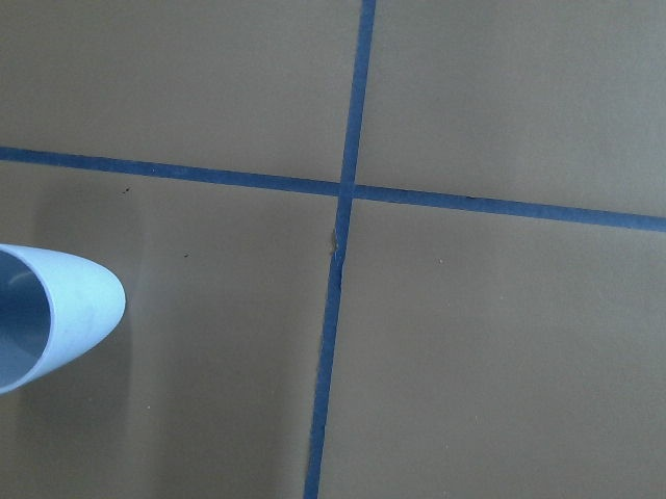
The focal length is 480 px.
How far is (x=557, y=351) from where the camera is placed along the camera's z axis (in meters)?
0.341

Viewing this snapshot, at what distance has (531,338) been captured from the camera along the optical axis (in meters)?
0.341

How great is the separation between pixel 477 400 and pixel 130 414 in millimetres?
249

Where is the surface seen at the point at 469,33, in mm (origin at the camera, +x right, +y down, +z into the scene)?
(98, -154, 346)

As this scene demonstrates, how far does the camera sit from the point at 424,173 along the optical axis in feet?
1.133

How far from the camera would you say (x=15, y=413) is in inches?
13.74

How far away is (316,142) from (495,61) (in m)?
0.141

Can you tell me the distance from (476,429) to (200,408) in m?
0.197

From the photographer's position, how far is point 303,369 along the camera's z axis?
0.345 m

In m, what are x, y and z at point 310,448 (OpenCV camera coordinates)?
(-0.017, 0.143, 0.343)

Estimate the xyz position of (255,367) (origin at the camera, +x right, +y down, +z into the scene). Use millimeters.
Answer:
(-57, 86, 346)

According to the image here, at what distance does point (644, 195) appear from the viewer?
0.341m

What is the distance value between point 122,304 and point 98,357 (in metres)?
0.045

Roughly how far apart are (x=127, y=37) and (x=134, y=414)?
27.5 centimetres

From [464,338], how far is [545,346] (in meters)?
0.057

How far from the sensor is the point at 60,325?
0.247 metres

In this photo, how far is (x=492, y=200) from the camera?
13.53 inches

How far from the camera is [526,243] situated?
1.124 ft
